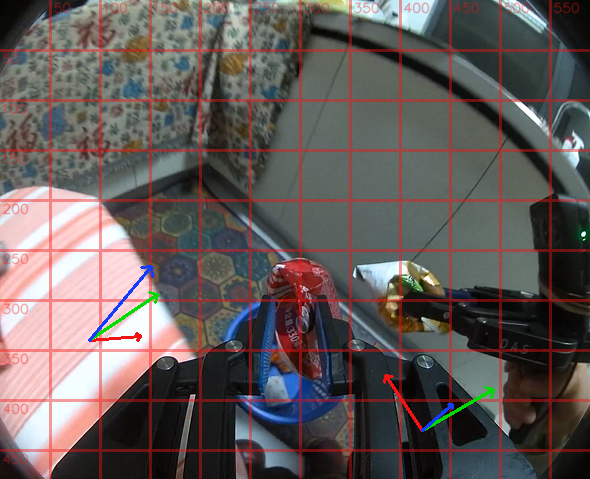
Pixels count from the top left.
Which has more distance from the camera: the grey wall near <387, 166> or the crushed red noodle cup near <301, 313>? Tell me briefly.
The grey wall.
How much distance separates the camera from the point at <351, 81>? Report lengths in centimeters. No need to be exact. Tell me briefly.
47 cm from the camera.
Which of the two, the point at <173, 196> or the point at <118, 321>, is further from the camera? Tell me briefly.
The point at <173, 196> is more distant.
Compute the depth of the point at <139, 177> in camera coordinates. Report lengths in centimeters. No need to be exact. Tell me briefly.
Somewhere near 64 cm.
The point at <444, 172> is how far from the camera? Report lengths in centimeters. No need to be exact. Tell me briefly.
42 cm.
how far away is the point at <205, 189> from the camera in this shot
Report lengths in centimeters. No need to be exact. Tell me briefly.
About 99 cm.
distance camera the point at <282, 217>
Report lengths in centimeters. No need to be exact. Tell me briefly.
That's 83 cm.
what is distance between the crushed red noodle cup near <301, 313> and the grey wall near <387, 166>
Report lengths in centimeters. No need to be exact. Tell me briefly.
Somewhere around 52 cm.
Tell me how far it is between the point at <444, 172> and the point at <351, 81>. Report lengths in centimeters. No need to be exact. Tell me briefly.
32 cm or so.
